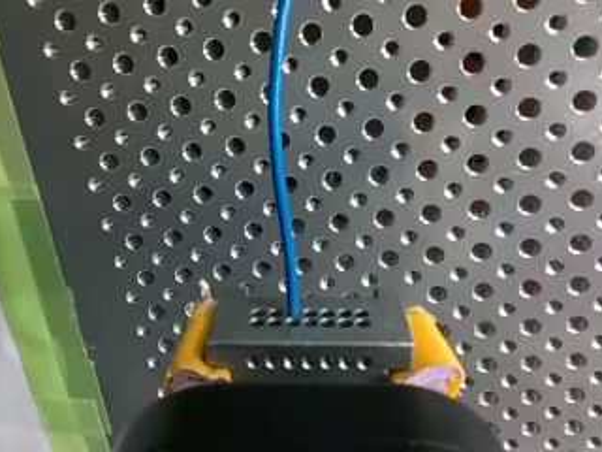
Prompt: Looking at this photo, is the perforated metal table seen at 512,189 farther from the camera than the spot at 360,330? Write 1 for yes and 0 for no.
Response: 1

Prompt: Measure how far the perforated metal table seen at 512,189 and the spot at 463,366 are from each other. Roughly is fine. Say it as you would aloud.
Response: Nine centimetres

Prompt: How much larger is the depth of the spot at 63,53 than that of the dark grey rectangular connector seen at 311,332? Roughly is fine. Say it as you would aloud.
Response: Thirteen centimetres

